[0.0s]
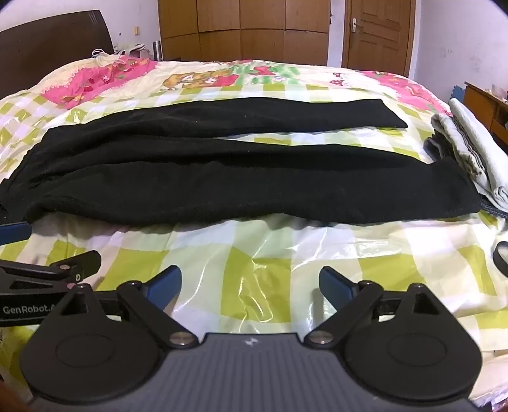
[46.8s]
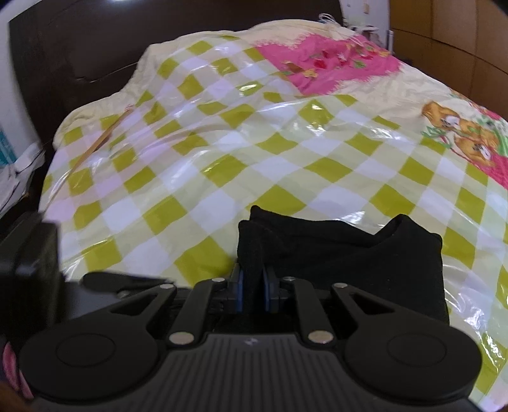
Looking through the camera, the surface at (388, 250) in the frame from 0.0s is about 0.176 m away.
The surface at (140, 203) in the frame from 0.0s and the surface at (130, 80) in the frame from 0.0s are 0.941 m apart.
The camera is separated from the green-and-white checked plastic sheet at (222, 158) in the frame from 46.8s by 0.371 m.
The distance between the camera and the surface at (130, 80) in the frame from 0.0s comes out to 0.841 m.
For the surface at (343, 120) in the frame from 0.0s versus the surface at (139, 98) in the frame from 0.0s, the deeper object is the surface at (139, 98) in the frame from 0.0s.
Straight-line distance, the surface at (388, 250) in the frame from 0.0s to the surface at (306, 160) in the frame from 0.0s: 0.149 m.
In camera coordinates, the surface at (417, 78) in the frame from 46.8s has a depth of 0.666 m.
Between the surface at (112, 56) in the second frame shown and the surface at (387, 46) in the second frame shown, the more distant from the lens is the surface at (387, 46) in the second frame shown.
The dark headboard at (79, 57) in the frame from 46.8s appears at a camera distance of 0.475 m.
